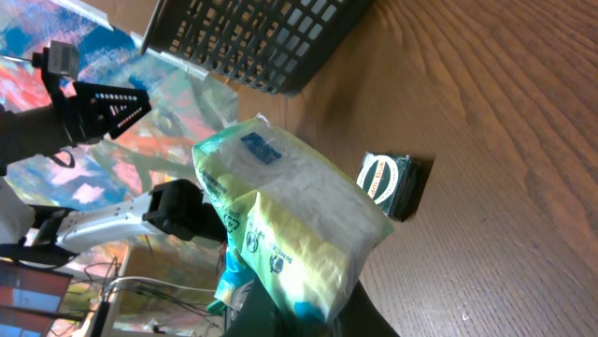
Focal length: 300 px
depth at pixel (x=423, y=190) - 29.5 cm.
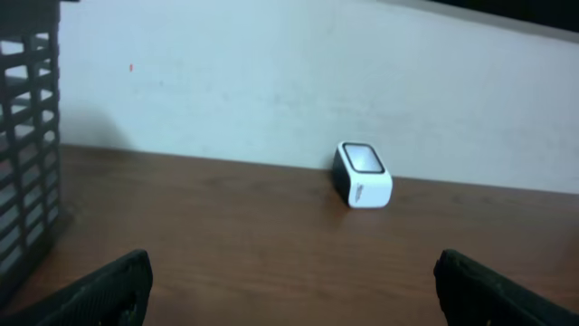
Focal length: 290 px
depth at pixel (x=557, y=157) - 73.8 cm.
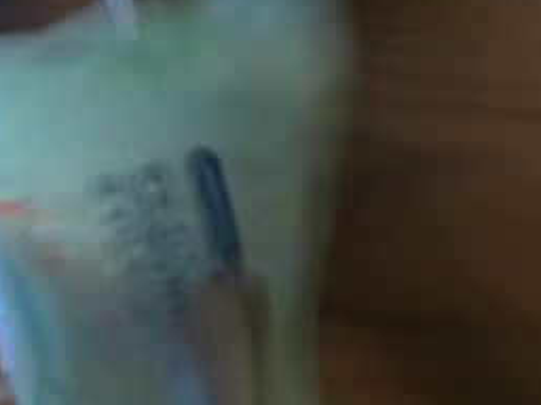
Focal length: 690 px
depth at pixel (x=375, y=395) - 21.2 cm.
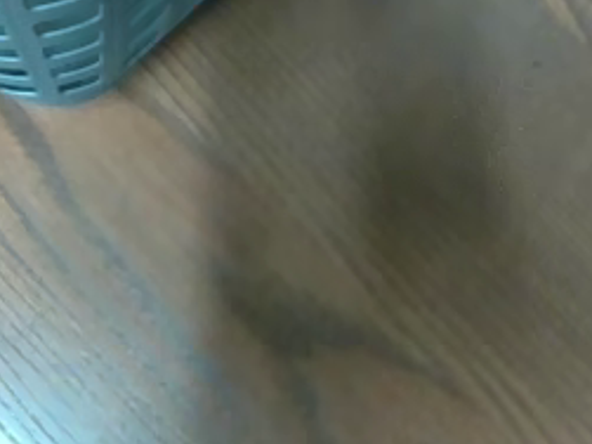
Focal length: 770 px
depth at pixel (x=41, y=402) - 31.6 cm.
